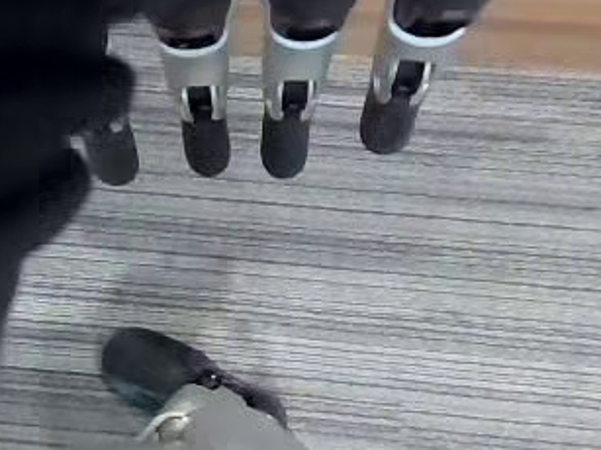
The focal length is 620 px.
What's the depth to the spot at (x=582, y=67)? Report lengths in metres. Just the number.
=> 0.711
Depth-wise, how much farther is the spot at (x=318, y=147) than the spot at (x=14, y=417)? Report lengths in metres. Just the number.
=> 0.106
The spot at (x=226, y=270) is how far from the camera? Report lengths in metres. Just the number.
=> 0.594
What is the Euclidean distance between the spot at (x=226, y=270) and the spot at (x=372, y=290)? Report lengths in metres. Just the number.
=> 0.143
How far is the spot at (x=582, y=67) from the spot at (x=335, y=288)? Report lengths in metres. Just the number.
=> 0.358
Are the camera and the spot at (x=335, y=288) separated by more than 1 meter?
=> no
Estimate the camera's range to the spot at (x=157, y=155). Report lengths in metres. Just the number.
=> 0.614
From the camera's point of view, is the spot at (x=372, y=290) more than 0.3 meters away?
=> yes
